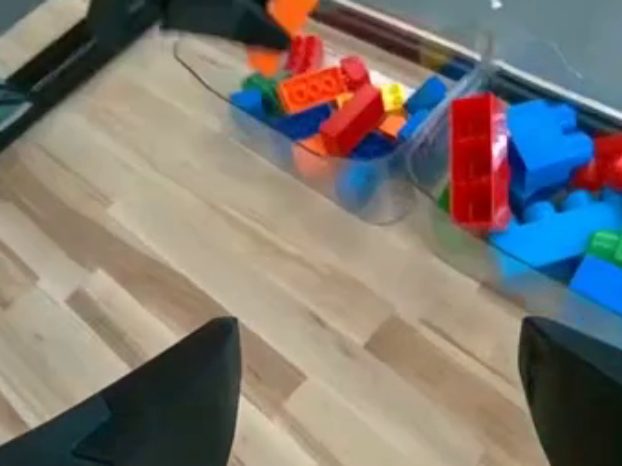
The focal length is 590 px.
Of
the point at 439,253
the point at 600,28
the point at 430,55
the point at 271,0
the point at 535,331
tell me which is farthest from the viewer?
the point at 600,28

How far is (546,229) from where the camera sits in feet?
1.472

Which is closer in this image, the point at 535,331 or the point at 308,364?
the point at 535,331

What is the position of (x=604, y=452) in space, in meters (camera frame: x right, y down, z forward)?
(0.039, 0.030, 0.078)

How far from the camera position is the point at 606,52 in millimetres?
1734

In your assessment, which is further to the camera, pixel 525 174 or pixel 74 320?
pixel 74 320

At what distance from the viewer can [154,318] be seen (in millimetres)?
522

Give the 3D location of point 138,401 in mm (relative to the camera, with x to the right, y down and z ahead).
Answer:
(-21, 21, 73)

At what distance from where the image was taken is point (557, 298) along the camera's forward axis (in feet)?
1.377

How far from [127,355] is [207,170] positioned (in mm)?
197

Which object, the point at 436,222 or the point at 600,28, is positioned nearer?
the point at 436,222

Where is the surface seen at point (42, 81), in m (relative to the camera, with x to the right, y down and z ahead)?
(-0.313, -0.177, 0.707)

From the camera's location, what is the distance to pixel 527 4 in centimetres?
190.8

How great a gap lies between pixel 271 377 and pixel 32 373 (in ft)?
0.704

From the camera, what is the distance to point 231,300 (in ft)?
1.695

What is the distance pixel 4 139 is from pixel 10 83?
0.267 feet

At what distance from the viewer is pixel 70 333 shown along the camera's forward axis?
0.532 metres

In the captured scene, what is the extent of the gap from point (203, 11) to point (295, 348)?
0.855ft

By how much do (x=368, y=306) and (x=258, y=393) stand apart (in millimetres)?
112

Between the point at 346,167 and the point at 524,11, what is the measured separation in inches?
64.82

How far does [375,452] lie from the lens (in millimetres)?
427

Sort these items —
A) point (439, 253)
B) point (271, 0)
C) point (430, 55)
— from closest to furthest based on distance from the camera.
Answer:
point (271, 0)
point (439, 253)
point (430, 55)

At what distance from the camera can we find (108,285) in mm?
550
